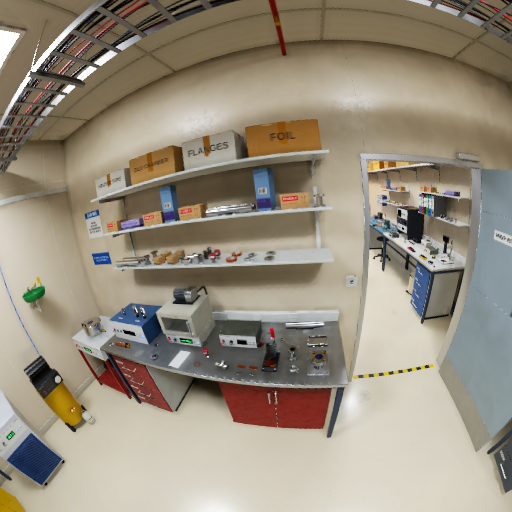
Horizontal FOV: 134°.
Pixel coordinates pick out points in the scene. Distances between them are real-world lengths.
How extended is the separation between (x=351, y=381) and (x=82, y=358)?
3.236 m

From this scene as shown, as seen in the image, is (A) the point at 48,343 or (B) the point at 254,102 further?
(A) the point at 48,343

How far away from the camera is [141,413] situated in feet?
5.506

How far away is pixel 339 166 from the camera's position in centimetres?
132.9

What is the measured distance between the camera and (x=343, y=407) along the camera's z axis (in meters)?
1.613

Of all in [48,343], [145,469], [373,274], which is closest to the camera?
[145,469]

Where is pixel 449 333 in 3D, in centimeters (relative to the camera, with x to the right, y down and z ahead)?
(204.4, 81.9, 156.9)

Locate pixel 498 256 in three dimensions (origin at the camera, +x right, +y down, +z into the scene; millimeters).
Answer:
(1799, 4, 899)

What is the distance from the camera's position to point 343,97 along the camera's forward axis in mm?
1152

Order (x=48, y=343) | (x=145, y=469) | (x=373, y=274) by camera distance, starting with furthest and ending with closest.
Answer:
1. (x=373, y=274)
2. (x=48, y=343)
3. (x=145, y=469)

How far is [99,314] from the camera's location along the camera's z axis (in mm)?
2400

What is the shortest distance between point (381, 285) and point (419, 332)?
1.523 meters

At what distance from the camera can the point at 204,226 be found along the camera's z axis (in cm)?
167.9

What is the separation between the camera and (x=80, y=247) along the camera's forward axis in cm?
212.8

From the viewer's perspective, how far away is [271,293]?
1.743 meters

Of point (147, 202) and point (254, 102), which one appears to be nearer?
point (254, 102)

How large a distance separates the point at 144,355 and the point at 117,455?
3.899ft

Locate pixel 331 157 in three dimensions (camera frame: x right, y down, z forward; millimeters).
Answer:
(511, -667, 1321)

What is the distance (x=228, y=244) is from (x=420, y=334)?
108.21 inches

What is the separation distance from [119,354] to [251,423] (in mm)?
1283

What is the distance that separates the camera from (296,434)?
1.438 m

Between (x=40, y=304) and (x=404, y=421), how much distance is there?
12.601ft
